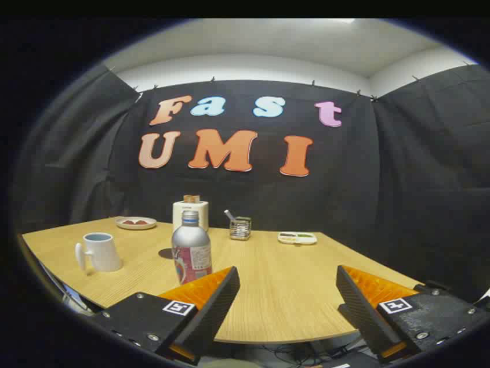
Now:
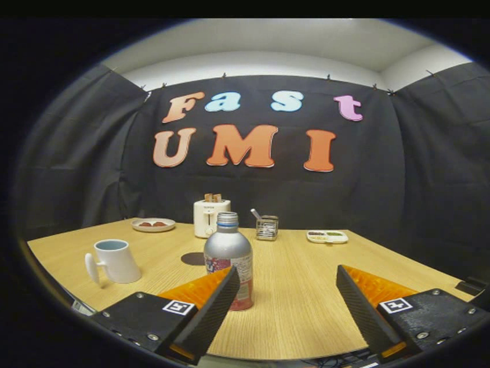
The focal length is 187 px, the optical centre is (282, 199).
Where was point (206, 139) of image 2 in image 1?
[189, 142]
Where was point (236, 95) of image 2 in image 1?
[221, 100]
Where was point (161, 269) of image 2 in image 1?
[140, 261]
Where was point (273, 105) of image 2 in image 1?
[255, 111]
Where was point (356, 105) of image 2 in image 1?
[336, 112]
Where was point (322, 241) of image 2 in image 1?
[291, 241]
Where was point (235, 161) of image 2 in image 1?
[215, 165]
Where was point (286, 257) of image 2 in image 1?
[253, 255]
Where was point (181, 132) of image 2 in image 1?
[166, 135]
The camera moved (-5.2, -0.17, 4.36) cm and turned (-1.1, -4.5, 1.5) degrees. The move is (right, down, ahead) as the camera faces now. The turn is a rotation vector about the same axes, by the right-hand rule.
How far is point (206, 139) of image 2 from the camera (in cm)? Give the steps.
In image 1: (189, 142)
Lens distortion: too large to triangulate
Depth by eye ≈ 93.4 cm
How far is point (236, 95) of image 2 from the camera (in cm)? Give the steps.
In image 1: (221, 100)
Lens distortion: too large to triangulate
Depth by eye ≈ 95.0 cm
